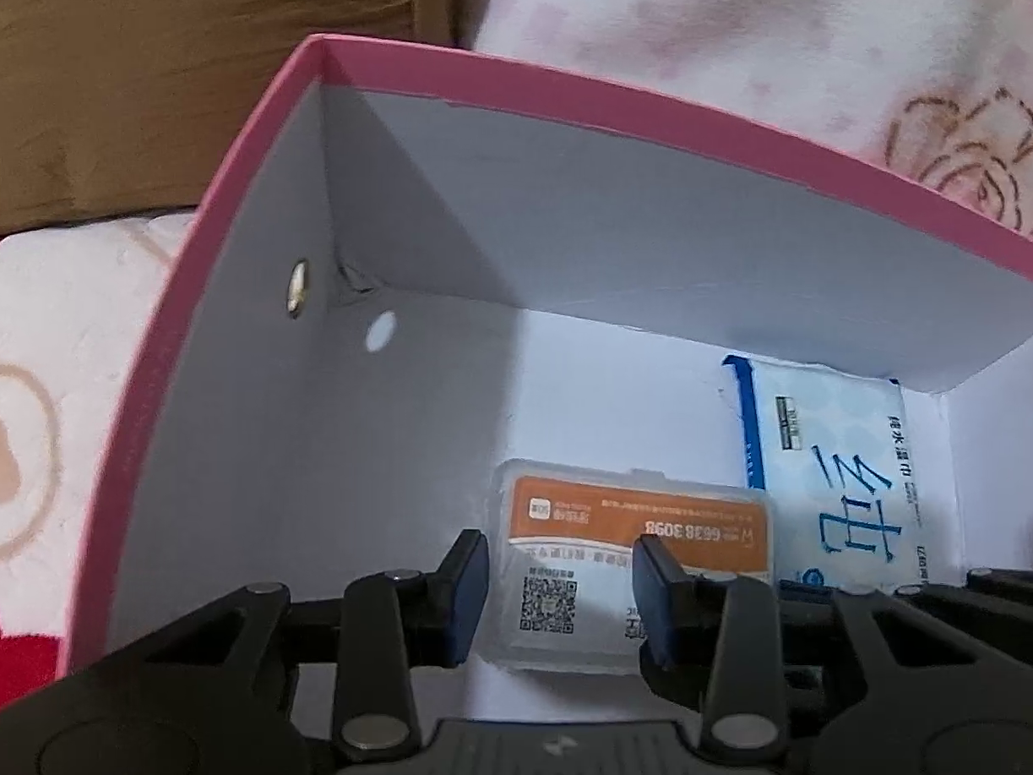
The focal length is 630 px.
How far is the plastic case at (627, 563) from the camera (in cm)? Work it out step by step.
Real size ≈ 5.8 cm
Edge pixels: (617, 672), (637, 471)
Size in the image = √((637 - 617)² + (672 - 471)²) = 202 px
Distance = focal length · real size / size in the image = 630 · 5.8 / 202 = 18.1 cm
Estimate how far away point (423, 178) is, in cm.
17.1
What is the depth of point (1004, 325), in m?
0.208
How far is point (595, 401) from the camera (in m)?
0.225
